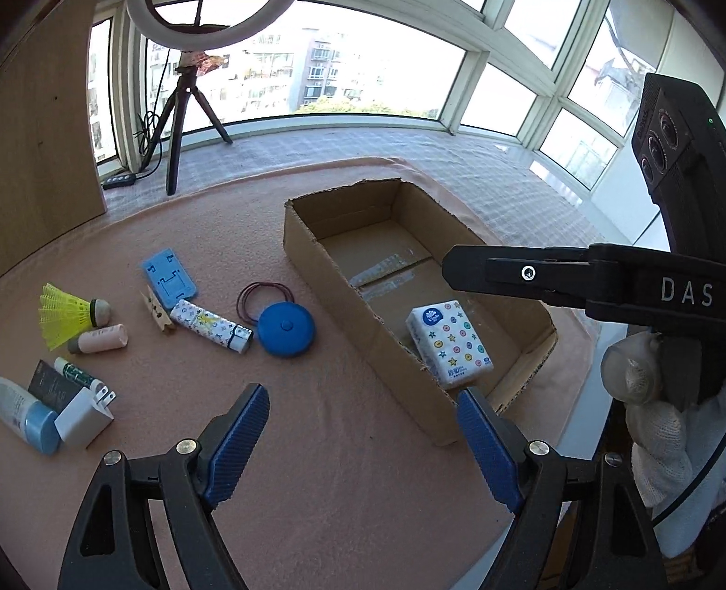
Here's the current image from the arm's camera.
Operator: How far into the scene is the point at (265, 348), counting from the camera?
(a) 49.4 centimeters
(b) 23.0 centimeters
Robot: b
Operator: Which of these two is further from the camera: the point at (521, 533), the point at (490, 237)?
(a) the point at (490, 237)
(b) the point at (521, 533)
Robot: a
Operator: Estimate how far from the lens the point at (402, 340) is.
(a) 26.5 centimeters
(b) 8.6 centimeters
(c) 12.5 centimeters
(d) 18.2 centimeters
Robot: a
Operator: What distance is the point at (441, 243) from the camera at?
(a) 33.6 centimeters
(b) 18.7 centimeters
Robot: a
Operator: So how far away from us is the point at (521, 443) in this picture?
(a) 7.0 centimeters
(b) 4.3 centimeters
Robot: a
Operator: In this picture, how far from the camera is the point at (553, 128)?
(a) 152.4 centimeters
(b) 108.6 centimeters
Robot: b
